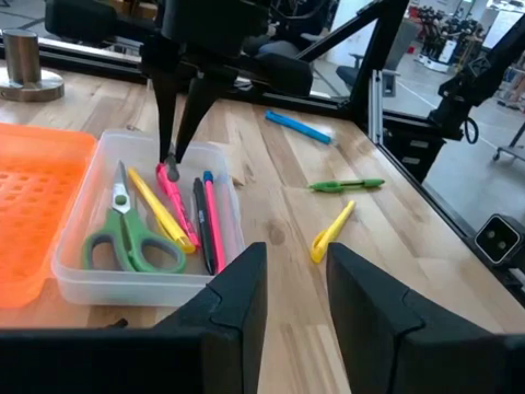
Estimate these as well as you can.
Suppose the pink marker at (207, 173) leans over sideways onto the green-handled scissors. Which side of the pink marker at (207, 173) should be propped, left or right, camera's view? Return JSON. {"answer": "left"}
Assuming x increases rightward, does the green-handled scissors have a larger x-coordinate than the image's centre pixel? Return JSON. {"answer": "no"}
